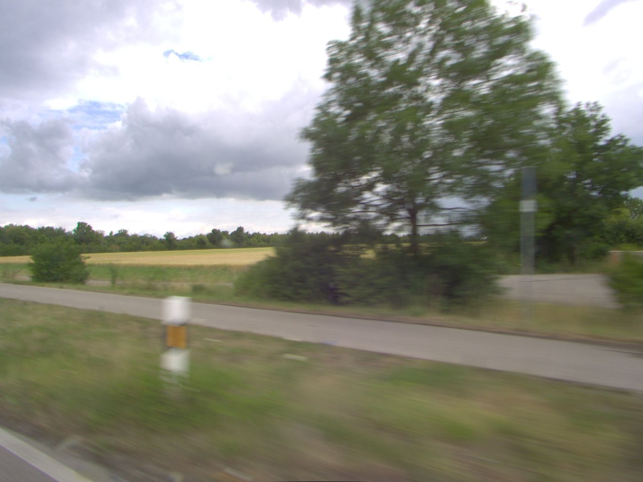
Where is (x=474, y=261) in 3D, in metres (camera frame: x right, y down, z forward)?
(3.91, 0.51, 10.11)

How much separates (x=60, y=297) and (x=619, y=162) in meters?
24.4

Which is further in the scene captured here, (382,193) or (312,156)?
(382,193)

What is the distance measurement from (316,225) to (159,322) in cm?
594

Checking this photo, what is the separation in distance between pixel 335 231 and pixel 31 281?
14.8 m

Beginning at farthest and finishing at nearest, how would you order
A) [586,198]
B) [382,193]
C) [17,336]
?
[586,198] > [382,193] > [17,336]

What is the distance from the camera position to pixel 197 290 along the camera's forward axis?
13330 mm

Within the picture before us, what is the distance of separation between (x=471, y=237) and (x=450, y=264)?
6.50 ft

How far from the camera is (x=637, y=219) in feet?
181

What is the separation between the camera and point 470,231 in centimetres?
1104

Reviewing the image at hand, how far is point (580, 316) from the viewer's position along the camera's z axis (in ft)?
25.7

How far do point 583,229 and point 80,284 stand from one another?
2374 cm

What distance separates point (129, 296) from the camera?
503 inches

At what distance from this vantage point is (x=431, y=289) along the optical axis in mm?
10624

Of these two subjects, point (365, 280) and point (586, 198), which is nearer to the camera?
point (365, 280)

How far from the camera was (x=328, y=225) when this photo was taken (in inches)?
423

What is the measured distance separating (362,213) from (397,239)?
6.95 feet

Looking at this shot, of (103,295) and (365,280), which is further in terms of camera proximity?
(103,295)

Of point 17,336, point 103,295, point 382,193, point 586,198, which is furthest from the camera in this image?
point 586,198

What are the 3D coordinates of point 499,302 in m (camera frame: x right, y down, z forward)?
(4.42, 1.47, 9.78)

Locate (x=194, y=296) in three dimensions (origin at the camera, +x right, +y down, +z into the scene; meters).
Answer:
(-3.86, 1.62, 11.94)

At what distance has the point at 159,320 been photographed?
27.0 ft

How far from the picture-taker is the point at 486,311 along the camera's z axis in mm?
8803
